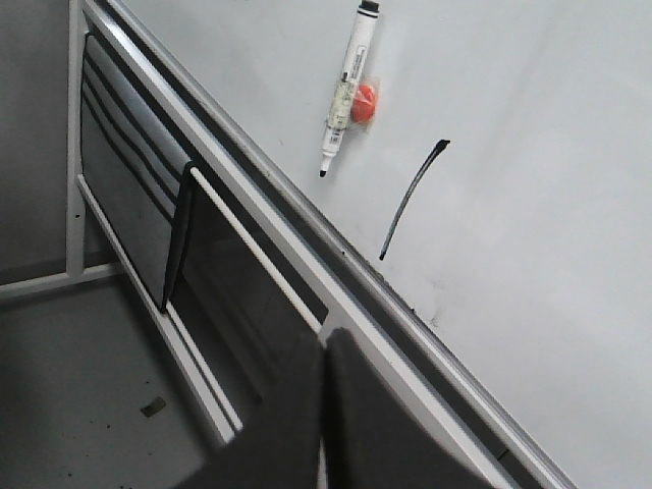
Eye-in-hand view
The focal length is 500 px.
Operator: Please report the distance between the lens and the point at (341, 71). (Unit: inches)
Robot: 15.4 inches
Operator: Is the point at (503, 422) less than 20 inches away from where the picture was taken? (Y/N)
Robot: Y
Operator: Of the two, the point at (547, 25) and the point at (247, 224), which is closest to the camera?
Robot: The point at (547, 25)
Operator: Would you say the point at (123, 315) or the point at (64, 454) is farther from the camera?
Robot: The point at (123, 315)
